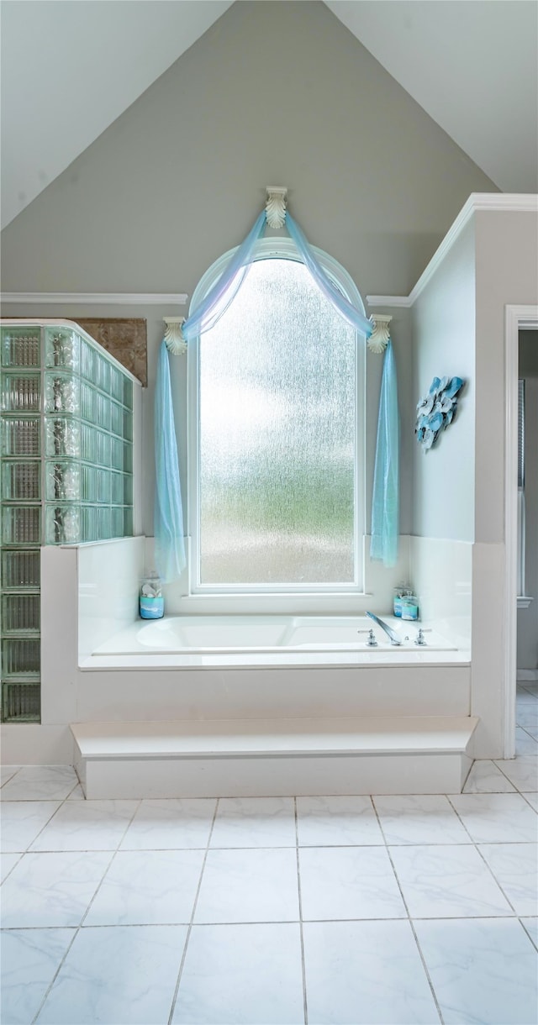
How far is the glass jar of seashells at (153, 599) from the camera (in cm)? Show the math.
Endpoints: (152, 572), (152, 620)
Actual size ≈ 26.3 cm
Size in pixels = 620 − 572 = 48 px
Focal length ≈ 560 px
Distance = focal length × actual size ÷ size in pixels = 560 × 26.3 ÷ 48 = 306.8 cm
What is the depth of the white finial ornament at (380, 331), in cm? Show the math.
Endpoints: (381, 314), (376, 354)
Actual size ≈ 22.6 cm
Size in pixels = √((381 − 376)² + (354 − 314)²) = 40 px
Distance = focal length × actual size ÷ size in pixels = 560 × 22.6 ÷ 40 = 316.4 cm
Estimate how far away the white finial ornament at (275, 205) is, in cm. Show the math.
Endpoints: (277, 186), (275, 229)
Actual size ≈ 23.8 cm
Size in pixels = √((277 − 275)² + (229 − 186)²) = 43 px
Distance = focal length × actual size ÷ size in pixels = 560 × 23.8 ÷ 43 = 310.0 cm
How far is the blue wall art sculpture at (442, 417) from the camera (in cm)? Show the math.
Endpoints: (447, 377), (423, 450)
Actual size ≈ 35.9 cm
Size in pixels = √((447 − 423)² + (450 − 377)²) = 77 px
Distance = focal length × actual size ÷ size in pixels = 560 × 35.9 ÷ 77 = 261.1 cm
